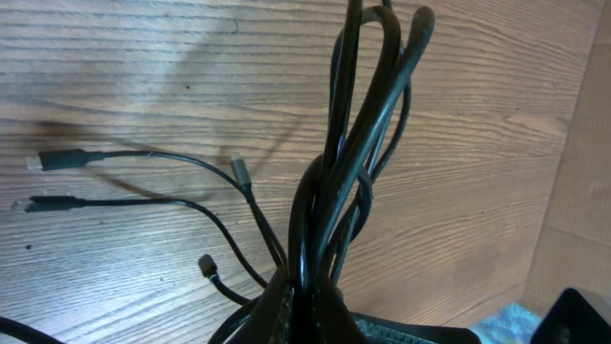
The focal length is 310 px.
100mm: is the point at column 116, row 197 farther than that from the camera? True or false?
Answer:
True.
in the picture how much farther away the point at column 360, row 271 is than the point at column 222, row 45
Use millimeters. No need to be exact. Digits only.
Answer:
158
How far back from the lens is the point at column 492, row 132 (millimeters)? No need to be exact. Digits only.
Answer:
493
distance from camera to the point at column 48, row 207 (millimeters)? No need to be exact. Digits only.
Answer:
217
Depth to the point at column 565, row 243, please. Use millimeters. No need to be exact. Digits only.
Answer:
663
